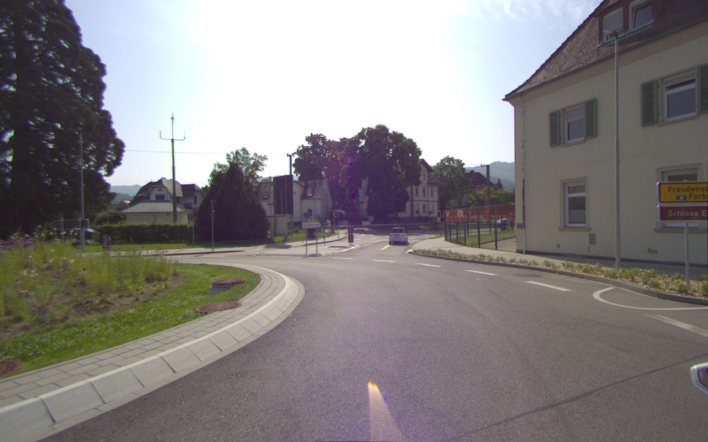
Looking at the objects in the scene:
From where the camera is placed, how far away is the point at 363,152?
68.2 meters

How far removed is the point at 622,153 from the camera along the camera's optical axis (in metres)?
15.7

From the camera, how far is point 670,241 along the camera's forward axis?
14152 mm

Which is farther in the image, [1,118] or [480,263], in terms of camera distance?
[1,118]

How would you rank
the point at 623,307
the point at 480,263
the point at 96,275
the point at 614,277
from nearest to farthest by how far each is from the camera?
1. the point at 623,307
2. the point at 96,275
3. the point at 614,277
4. the point at 480,263

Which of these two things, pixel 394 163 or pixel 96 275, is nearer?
pixel 96 275

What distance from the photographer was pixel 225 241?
3187 cm

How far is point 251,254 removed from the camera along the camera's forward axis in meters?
20.3

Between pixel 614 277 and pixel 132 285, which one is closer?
pixel 132 285

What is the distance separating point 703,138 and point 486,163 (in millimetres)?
50726

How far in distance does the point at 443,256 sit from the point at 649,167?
29.4ft

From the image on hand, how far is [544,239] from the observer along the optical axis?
63.3ft

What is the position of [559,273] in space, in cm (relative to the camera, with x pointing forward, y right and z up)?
(1093, 611, -144)

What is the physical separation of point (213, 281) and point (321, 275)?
3035mm

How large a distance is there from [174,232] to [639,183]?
1357 inches

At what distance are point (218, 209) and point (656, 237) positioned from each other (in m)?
32.4

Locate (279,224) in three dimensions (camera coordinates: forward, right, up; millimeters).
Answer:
(43065, -9181, -36)

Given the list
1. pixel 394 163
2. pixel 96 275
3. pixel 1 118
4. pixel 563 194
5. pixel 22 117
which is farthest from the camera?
pixel 394 163

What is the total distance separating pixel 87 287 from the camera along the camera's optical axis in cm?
648

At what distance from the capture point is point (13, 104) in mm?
27358

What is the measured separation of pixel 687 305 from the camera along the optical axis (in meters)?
6.79

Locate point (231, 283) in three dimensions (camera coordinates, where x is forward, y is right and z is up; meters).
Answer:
(8.23, -2.84, -1.30)

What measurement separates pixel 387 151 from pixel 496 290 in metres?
60.3
